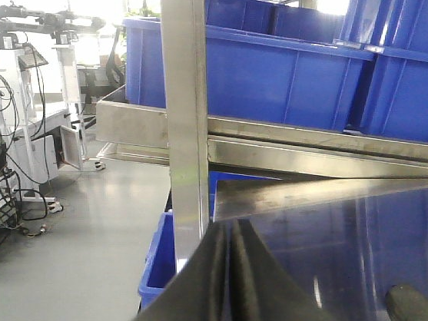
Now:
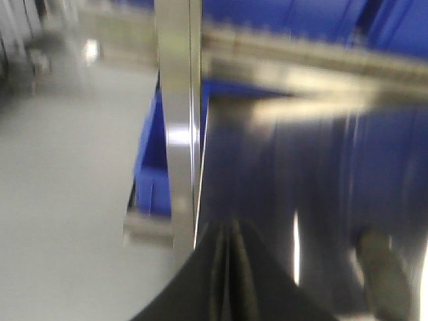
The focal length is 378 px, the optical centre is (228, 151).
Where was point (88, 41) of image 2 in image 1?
[103, 142]
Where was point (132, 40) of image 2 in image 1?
[143, 137]
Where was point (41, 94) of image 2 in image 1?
[50, 236]
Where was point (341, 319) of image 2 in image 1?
out of view
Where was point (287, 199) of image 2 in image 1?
[304, 259]
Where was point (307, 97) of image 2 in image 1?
[312, 179]
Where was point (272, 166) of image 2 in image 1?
[284, 232]
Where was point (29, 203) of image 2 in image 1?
out of view
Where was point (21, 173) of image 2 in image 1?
[19, 316]
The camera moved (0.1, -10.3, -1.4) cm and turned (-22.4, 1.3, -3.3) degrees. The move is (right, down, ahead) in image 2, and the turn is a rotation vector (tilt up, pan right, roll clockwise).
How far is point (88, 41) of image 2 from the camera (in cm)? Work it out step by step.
In image 1: (103, 142)
Lens distortion: small
With the camera's turn undone = (103, 142) rotated by (22.4, -1.3, 3.3) degrees = (86, -25)
Parallax in y = -25 - 41 = -66 px
Pixels from centre = -25 - 151 = -176 px
Depth = (focal length * move down - pixels from centre * move ahead) / parallax = (378 * (-10.3) - (-176) * (-1.4)) / (-66) = (-3893.4 - 246.4) / (-66) = -4139.8 / (-66) = 62.7 cm
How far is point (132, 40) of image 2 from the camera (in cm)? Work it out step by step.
In image 1: (143, 137)
Lens distortion: small
With the camera's turn undone = (143, 137) rotated by (22.4, -1.3, 3.3) degrees = (130, -28)
Parallax in y = -28 - 40 = -68 px
Pixels from centre = -28 - 151 = -179 px
Depth = (focal length * move down - pixels from centre * move ahead) / parallax = (378 * (-10.3) - (-179) * (-1.4)) / (-68) = (-3893.4 - 250.6) / (-68) = -4144 / (-68) = 60.9 cm
